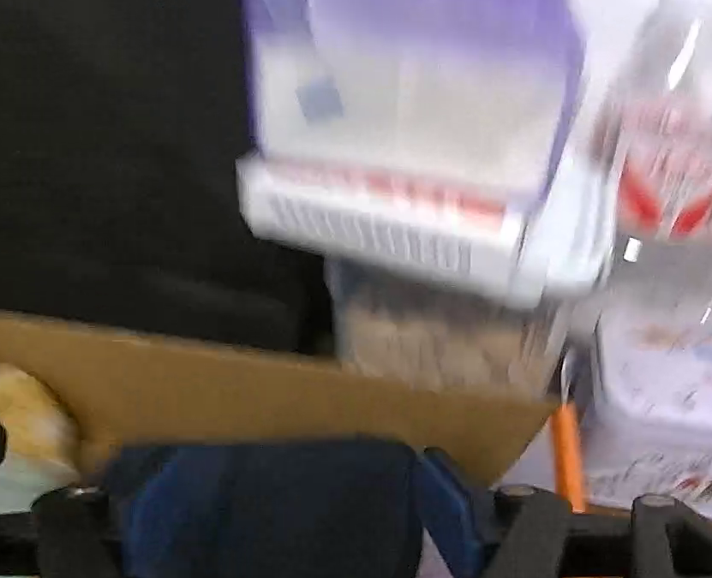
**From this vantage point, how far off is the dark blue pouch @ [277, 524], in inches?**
8.4in

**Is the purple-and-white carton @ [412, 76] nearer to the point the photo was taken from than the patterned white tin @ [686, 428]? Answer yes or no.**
Yes

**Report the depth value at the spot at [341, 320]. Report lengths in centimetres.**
28.5cm

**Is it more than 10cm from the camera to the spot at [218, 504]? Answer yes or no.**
Yes

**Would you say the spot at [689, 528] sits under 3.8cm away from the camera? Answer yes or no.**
No

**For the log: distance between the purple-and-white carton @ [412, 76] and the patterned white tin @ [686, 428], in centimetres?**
18.7cm

